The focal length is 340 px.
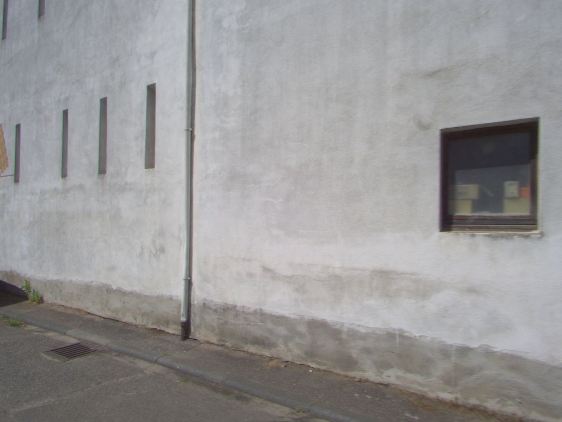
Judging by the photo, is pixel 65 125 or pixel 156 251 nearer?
pixel 156 251

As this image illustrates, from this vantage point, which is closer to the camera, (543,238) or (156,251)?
(543,238)

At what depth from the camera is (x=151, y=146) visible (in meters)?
5.38

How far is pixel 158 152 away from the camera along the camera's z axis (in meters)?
5.14

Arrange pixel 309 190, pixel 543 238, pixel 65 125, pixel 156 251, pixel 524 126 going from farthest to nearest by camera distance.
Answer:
1. pixel 65 125
2. pixel 156 251
3. pixel 309 190
4. pixel 524 126
5. pixel 543 238

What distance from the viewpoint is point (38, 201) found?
7.01 meters

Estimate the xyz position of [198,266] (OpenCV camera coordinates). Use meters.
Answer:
(-1.10, 0.72, 4.61)

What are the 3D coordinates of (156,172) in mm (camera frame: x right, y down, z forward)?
(-1854, -545, 5157)

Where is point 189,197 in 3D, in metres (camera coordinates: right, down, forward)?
(-1.24, -0.17, 4.69)

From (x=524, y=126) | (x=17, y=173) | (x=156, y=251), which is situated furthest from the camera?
(x=17, y=173)

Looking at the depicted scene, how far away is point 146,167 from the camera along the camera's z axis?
17.3ft

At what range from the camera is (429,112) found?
3186 millimetres

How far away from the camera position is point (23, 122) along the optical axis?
24.6ft

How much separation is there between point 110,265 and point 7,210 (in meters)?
4.09

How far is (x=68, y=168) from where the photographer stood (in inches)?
261

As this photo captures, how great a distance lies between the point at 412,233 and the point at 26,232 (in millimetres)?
7689

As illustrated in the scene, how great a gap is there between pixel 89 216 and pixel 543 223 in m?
6.36

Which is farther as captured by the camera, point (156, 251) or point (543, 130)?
point (156, 251)

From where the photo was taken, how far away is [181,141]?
492cm

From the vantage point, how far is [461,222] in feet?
10.3

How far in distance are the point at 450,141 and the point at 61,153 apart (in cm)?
669

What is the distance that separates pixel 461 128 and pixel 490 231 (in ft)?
2.98

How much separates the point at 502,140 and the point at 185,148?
12.2 feet
